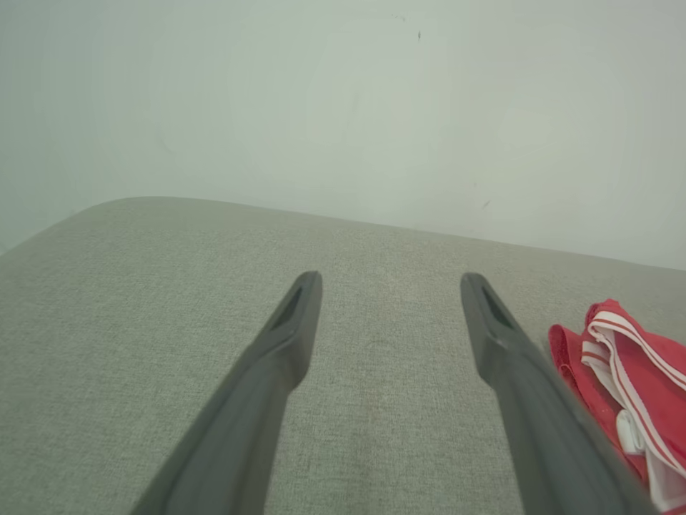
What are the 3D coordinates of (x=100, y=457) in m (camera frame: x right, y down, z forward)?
(-0.127, 0.105, 0.184)

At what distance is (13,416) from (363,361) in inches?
8.11

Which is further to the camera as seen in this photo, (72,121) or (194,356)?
(72,121)

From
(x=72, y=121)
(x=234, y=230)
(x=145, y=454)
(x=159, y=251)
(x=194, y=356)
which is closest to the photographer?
(x=145, y=454)

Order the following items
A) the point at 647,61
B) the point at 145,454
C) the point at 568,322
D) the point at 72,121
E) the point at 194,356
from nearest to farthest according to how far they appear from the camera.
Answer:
the point at 145,454 < the point at 194,356 < the point at 568,322 < the point at 647,61 < the point at 72,121

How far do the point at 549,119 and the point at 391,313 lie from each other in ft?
1.633

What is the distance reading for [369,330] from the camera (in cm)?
27.0

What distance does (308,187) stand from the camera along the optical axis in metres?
0.640

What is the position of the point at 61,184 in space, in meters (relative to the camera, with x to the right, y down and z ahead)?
(-0.508, -0.132, 0.666)

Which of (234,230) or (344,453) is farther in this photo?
(234,230)

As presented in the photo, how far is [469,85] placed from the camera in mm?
547

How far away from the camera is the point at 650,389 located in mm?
204

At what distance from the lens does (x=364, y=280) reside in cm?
32.9

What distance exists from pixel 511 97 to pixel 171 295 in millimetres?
570

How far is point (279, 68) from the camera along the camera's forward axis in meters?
0.557

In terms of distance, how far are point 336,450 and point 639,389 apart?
202 mm

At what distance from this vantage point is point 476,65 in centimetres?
53.3

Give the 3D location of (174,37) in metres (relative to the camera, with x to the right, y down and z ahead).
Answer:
(-0.252, -0.331, 0.549)

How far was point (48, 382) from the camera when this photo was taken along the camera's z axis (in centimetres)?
22.0

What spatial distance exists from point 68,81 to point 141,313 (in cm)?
53.2

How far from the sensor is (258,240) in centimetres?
38.4

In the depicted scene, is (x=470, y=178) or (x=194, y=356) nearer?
(x=194, y=356)

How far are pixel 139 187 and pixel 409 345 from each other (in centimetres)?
60.5
